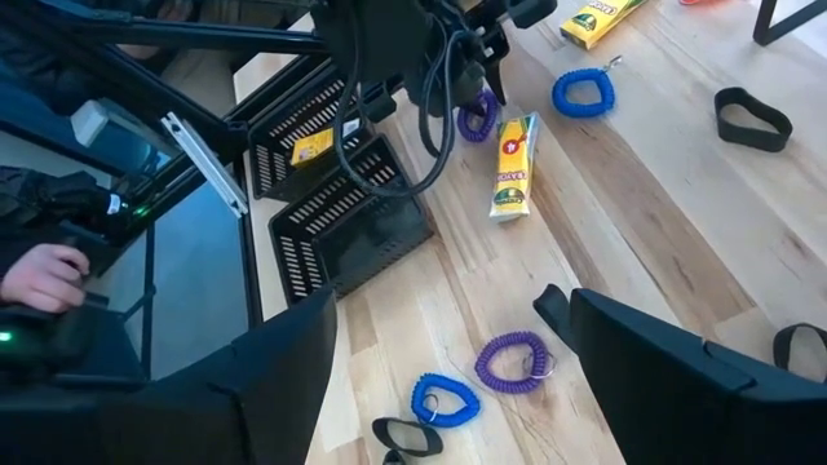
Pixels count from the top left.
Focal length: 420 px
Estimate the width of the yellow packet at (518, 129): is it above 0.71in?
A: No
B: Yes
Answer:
B
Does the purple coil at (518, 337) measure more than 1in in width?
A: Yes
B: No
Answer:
A
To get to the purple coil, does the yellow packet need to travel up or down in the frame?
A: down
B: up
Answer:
A
